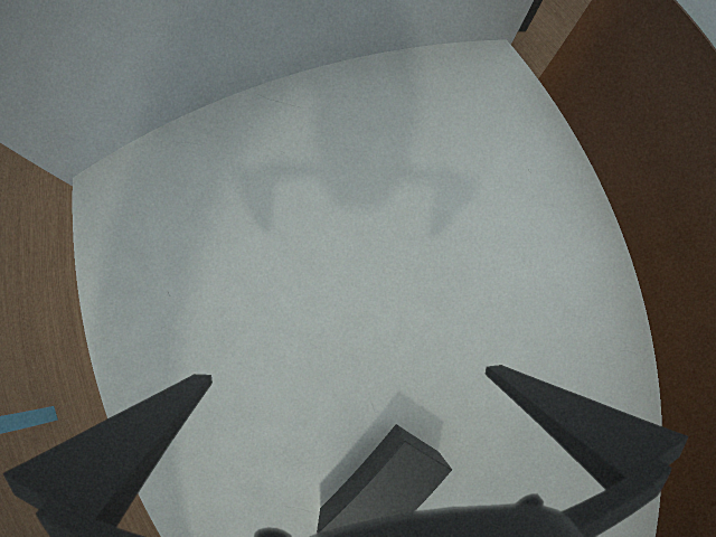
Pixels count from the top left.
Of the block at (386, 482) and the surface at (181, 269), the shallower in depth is the block at (386, 482).
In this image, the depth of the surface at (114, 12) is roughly 121 mm.
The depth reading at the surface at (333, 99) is 261 mm.
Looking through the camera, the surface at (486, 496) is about 206 mm away.
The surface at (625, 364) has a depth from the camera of 229 mm.
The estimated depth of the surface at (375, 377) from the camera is 221 mm.
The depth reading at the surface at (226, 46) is 202 mm.
